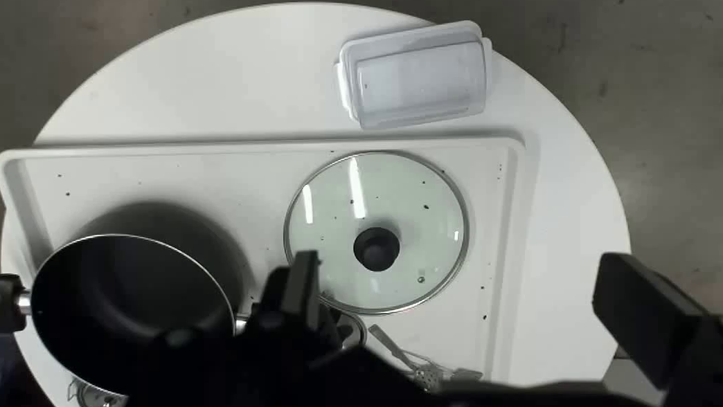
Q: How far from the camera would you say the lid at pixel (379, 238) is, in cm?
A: ~63.8 centimetres
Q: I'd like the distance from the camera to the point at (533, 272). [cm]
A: ~70.7 centimetres
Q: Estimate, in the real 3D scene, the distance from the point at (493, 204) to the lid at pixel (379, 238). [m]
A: ~0.158 metres
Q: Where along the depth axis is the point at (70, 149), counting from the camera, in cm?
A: ~61.4 centimetres
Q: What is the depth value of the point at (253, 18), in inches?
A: ~22.5 inches
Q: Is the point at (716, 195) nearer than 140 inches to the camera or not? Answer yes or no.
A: yes
